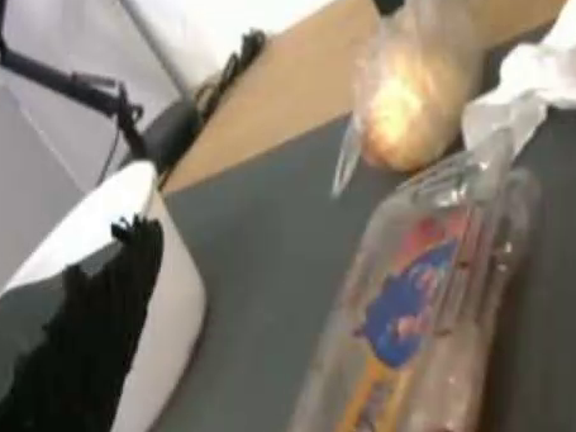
how far away is pixel <556, 156> from the camera in this shot
Round it.
In camera coordinates, pixel <556, 156> has a depth of 33 cm.
how far away is pixel <412, 255> from the camera in this shot
Round it.
In camera coordinates, pixel <412, 255> has a depth of 31 cm.
how far away is pixel <394, 98> from the camera in this shot
Round it.
In camera coordinates, pixel <394, 98> has a depth of 42 cm.
how far away is pixel <84, 139> from the camera in this shot
Round it.
In camera coordinates, pixel <84, 139> has a depth of 134 cm.
how far away is pixel <490, 260> from the camera in this shot
Round it.
In camera coordinates, pixel <490, 260> has a depth of 28 cm.
how far away is pixel <471, 191> from the camera in this shot
Round it.
In camera coordinates, pixel <471, 191> has a depth of 31 cm.
Judge whether pixel <562, 290> lies more than 52 cm away from the camera.
No
